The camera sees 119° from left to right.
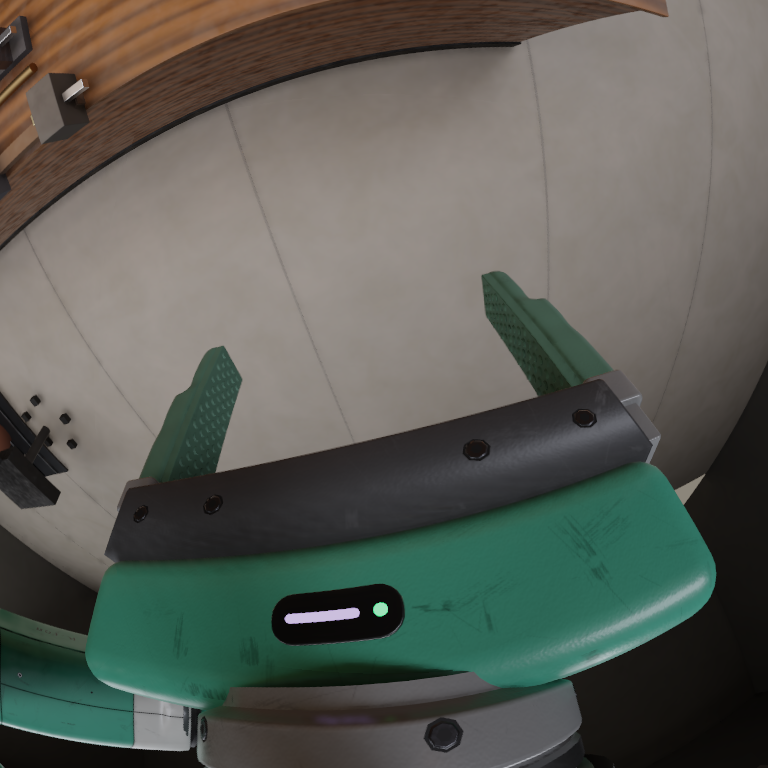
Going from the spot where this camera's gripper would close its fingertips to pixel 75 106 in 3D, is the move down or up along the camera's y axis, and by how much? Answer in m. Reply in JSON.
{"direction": "up", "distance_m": 0.472}

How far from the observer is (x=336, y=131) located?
1.151m

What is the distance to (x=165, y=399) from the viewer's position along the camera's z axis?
6.001ft

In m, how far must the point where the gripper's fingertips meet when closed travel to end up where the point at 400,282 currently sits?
1.508

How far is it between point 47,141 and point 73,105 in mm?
79

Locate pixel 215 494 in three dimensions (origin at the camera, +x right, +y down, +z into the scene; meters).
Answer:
(-0.033, 0.022, 0.066)

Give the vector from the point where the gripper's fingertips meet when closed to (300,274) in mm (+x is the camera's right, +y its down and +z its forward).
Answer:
(-346, -447, 1360)

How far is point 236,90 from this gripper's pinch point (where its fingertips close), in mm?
1321

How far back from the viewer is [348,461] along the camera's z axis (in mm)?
65

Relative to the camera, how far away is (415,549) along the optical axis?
0.048 metres

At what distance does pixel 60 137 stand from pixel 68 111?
0.060 m

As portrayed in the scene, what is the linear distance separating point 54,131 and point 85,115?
81mm

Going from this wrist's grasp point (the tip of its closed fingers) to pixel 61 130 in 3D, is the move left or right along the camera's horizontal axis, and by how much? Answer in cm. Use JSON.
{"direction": "left", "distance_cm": 54.2}

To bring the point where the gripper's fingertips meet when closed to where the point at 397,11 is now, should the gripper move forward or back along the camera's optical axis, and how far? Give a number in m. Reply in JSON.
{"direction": "forward", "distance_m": 0.362}

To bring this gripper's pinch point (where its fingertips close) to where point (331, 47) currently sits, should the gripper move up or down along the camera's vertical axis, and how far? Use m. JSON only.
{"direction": "up", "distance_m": 0.922}

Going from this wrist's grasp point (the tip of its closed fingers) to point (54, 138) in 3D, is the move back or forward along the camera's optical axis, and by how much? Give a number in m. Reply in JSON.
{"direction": "forward", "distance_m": 0.208}

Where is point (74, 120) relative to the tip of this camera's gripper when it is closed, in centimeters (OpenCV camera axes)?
(-52.9, -43.8, 21.0)

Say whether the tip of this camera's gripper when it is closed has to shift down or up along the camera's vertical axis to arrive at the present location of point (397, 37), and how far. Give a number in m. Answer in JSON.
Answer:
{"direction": "up", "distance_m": 0.994}

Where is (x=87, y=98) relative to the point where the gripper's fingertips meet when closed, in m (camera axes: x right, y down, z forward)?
(-0.534, -0.503, 0.221)

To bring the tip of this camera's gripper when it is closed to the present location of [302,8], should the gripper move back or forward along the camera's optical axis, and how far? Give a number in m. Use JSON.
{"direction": "forward", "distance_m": 0.220}
